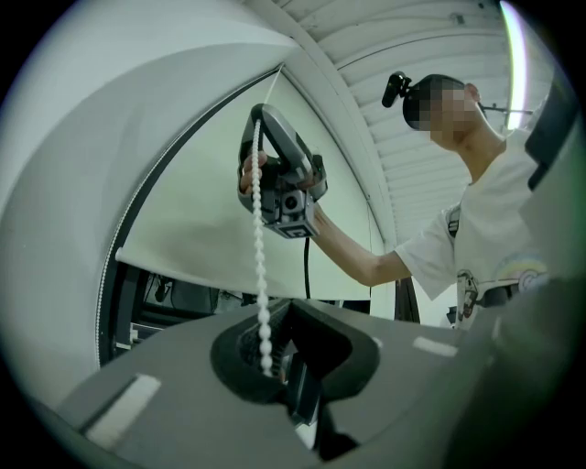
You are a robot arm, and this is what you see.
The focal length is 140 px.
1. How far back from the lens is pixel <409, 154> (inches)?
45.3 in.
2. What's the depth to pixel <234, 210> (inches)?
11.8 in.
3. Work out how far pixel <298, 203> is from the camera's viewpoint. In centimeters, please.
17.8 cm.
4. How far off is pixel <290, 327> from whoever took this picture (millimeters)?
97 mm.
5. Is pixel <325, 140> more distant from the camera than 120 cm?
Nope.
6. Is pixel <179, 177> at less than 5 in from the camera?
Nope.
